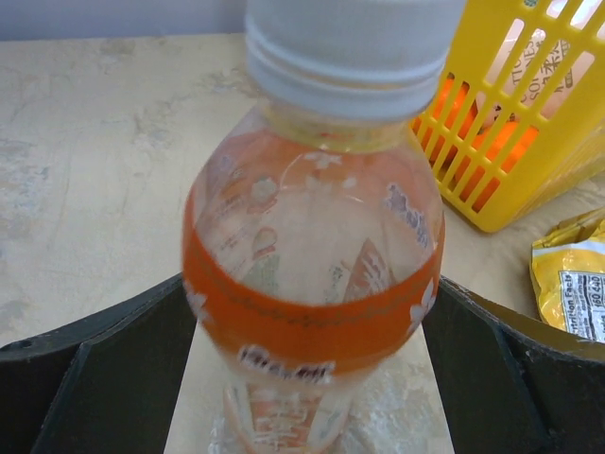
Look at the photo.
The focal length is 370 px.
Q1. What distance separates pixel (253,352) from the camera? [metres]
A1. 0.082 m.

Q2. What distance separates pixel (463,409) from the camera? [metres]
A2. 0.104 m.

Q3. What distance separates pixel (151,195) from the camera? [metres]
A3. 0.313 m.

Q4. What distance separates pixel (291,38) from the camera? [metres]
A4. 0.062 m.

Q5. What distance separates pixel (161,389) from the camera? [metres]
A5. 0.112 m.

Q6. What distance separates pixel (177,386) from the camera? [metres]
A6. 0.125 m.

